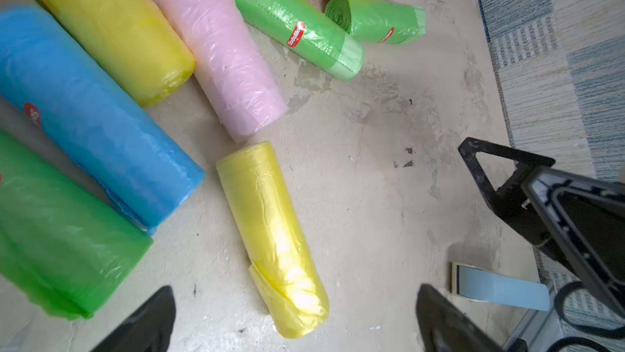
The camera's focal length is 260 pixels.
[request] If the darker green roll seen at <23, 221> stays put, which way does the small yellow roll seen at <272, 229> go to reach it, right or left?
(A) right
(B) left
[reply] B
[request] the move from the blue roll seen at <75, 107> to the darker green roll seen at <23, 221> in camera left/right, up/down, forward/back?
(A) left: 0.9 centimetres, down: 4.9 centimetres, back: 1.6 centimetres
(B) left: 0.9 centimetres, up: 4.9 centimetres, back: 1.6 centimetres
[reply] A
[request] The small yellow roll seen at <272, 229> is the goal: which vertical direction on screen gets the blue roll seen at <75, 107> there?
(A) down
(B) up
[reply] A
[request] Which is true of the small yellow roll seen at <272, 229> compared with the darker green roll seen at <23, 221>: it is farther from the camera, or it is closer to the camera?
(A) closer
(B) farther
[reply] B
